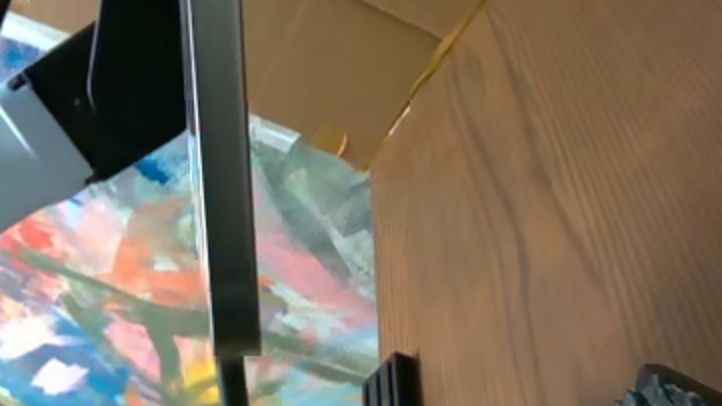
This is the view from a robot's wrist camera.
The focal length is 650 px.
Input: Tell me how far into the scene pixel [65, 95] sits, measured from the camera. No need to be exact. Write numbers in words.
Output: Two hundred fifty-six millimetres.
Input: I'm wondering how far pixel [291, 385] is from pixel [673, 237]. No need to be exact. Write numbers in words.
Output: Nine hundred sixty-two millimetres.
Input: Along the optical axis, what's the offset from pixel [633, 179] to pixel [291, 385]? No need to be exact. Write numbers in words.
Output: Eight hundred seven millimetres.
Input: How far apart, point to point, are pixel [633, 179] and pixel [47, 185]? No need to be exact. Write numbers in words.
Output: Three hundred forty-one millimetres.
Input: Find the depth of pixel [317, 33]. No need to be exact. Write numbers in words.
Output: Seven hundred fifty-six millimetres.
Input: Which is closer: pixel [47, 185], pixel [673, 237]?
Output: Pixel [47, 185].
